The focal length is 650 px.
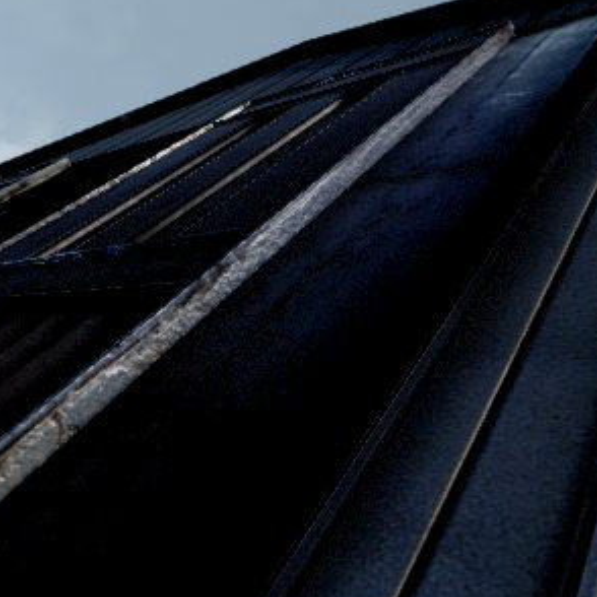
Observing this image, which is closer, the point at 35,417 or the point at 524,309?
the point at 524,309

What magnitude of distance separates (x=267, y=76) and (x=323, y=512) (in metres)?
15.8

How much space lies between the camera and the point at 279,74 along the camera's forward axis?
1561 centimetres

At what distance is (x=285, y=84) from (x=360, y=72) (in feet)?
13.7

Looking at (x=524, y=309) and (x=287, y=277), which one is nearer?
(x=524, y=309)

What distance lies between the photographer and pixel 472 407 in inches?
89.7

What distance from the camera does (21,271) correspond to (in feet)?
20.6

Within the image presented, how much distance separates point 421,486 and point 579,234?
1.63m

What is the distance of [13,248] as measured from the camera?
295 inches

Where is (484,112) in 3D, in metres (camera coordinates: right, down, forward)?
(1.61, -1.61, 5.44)

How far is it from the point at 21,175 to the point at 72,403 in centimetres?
1409

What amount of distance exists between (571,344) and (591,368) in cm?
17

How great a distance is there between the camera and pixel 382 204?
4.42 metres

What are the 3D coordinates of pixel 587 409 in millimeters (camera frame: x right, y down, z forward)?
(927, 349, 2044)

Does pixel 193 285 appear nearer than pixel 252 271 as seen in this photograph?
Yes

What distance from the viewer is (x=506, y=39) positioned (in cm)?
770

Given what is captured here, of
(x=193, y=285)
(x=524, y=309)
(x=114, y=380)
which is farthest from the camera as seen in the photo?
(x=193, y=285)

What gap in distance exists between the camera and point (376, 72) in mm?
8752

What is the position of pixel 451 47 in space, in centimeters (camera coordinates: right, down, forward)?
(200, -326, 814)

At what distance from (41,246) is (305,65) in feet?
32.2

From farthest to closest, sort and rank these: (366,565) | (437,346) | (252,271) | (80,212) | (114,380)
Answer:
(80,212)
(252,271)
(114,380)
(437,346)
(366,565)

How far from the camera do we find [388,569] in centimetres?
184

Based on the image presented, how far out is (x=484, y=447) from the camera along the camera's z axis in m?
2.09
